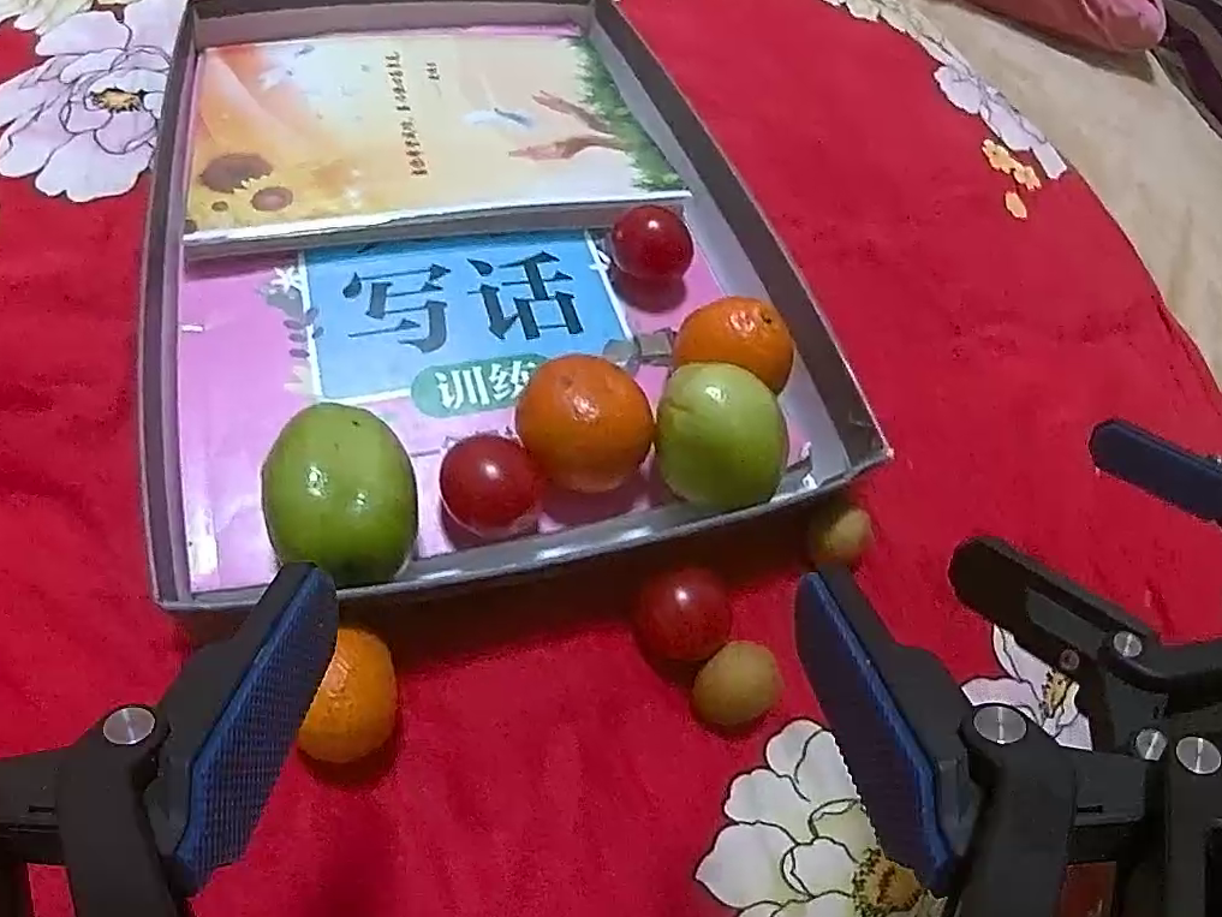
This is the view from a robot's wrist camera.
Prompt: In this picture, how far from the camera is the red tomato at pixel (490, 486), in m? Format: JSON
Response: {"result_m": 0.204}

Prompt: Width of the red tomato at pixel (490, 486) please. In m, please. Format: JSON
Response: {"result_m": 0.029}

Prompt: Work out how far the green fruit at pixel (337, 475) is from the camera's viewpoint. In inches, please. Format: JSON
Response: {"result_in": 7.1}

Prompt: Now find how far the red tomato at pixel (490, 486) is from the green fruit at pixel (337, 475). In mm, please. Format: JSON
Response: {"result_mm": 45}

